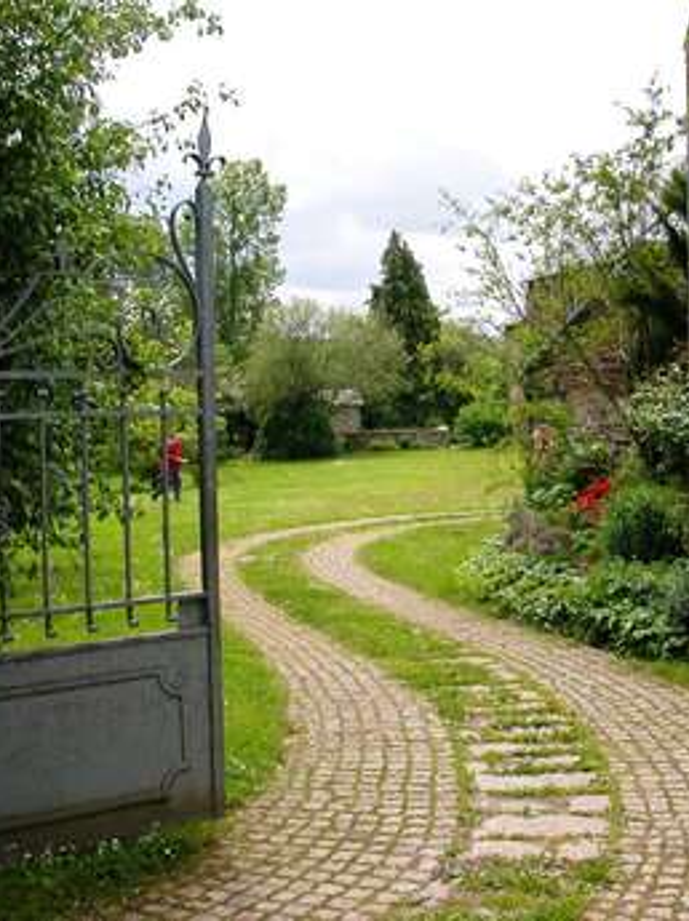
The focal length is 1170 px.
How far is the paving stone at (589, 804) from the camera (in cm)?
528.9
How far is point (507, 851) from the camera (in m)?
4.715
